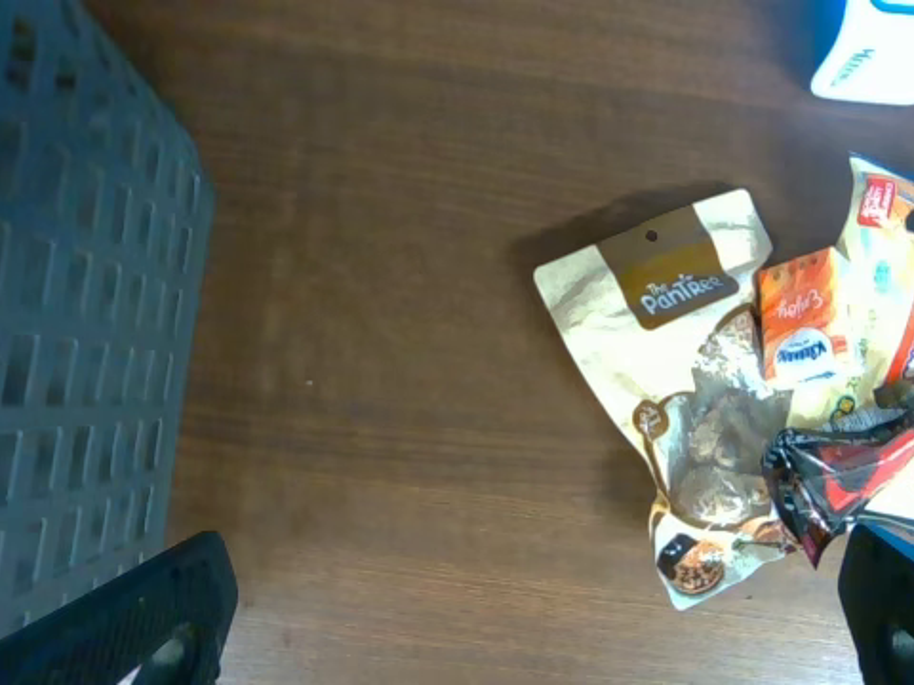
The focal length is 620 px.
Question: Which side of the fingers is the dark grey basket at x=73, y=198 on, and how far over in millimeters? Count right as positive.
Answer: -194

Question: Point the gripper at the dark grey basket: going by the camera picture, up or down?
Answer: up

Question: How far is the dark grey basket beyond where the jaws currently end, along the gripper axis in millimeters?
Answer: 184

